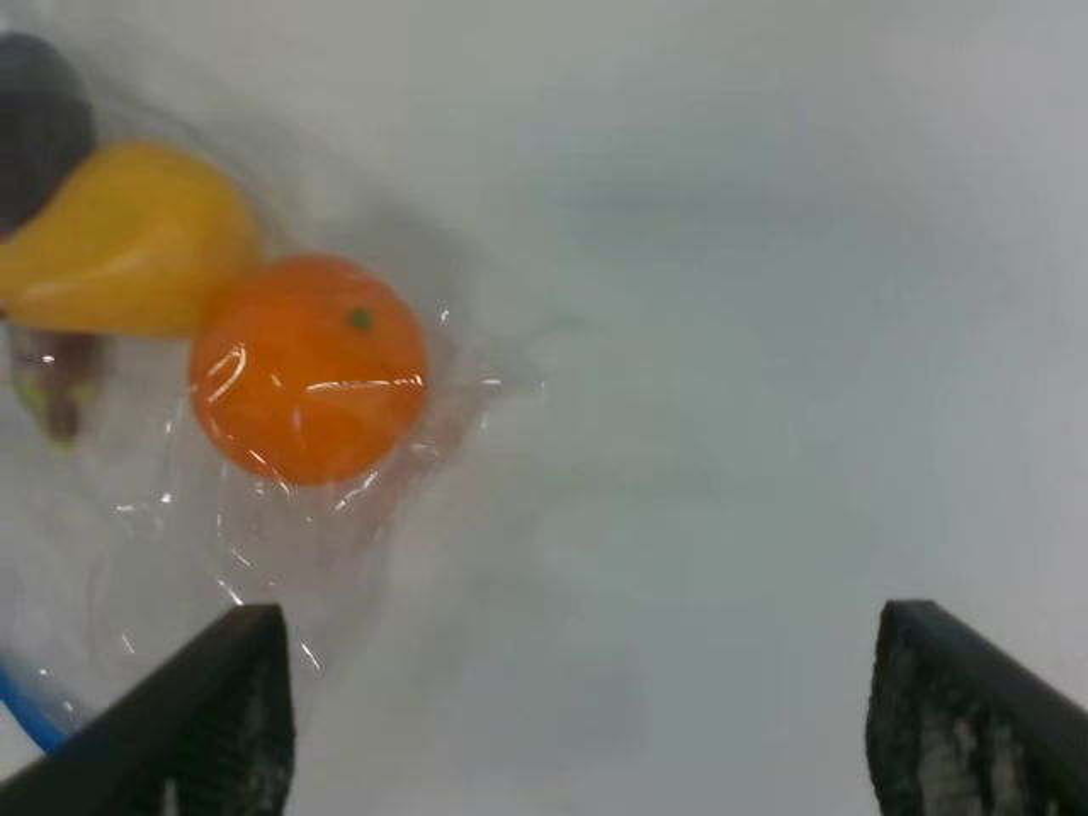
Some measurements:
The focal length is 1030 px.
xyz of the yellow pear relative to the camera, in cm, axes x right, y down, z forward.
(-13.3, -5.9, 34.4)
